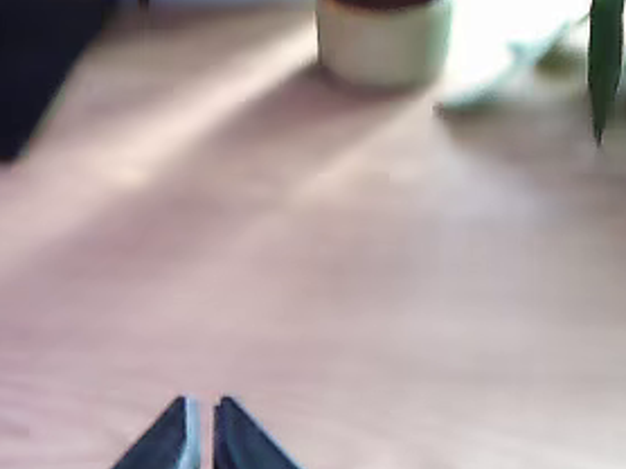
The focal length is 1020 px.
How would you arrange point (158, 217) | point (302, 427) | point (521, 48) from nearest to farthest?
1. point (302, 427)
2. point (158, 217)
3. point (521, 48)

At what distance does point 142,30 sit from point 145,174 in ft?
0.466

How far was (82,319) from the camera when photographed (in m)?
0.366

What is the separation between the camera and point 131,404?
333 mm

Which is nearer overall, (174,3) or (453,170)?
(453,170)

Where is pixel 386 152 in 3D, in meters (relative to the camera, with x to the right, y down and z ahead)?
(0.032, -0.036, 0.452)

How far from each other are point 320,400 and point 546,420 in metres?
0.070

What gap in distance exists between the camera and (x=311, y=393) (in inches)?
13.33

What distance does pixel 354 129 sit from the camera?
0.466 m

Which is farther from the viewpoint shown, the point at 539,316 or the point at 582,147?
the point at 582,147

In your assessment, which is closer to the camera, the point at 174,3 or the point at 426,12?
the point at 426,12

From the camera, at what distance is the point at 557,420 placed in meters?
0.331

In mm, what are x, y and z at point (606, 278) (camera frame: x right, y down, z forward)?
(105, 16, 385)

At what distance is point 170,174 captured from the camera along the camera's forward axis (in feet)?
1.443

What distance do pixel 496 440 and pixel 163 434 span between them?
0.224 meters

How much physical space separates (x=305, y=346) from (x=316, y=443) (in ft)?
0.143

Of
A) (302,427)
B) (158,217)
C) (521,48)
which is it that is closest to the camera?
(302,427)

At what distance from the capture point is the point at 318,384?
0.341 m

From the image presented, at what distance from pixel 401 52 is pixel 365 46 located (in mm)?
17

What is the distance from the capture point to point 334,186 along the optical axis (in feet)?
1.418

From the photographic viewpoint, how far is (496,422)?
33.0 centimetres

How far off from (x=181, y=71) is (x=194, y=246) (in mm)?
146

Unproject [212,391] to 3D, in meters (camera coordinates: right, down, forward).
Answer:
(-0.033, 0.052, 0.338)
